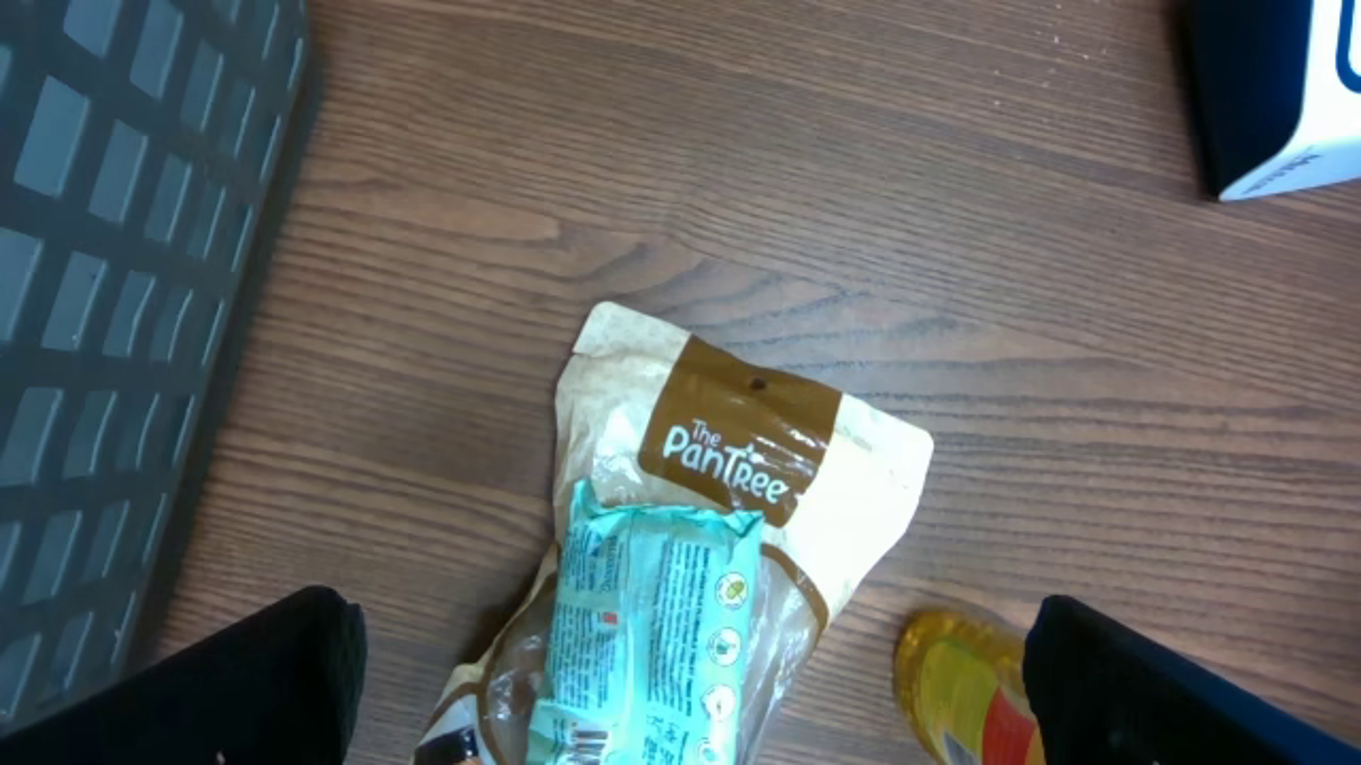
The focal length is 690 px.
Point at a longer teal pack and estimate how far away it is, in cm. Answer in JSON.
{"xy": [649, 619], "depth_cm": 24.1}
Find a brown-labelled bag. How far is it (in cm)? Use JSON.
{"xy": [734, 455], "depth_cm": 26.9}
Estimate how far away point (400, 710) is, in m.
0.291
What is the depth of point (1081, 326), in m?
0.322
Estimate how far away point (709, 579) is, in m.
0.241
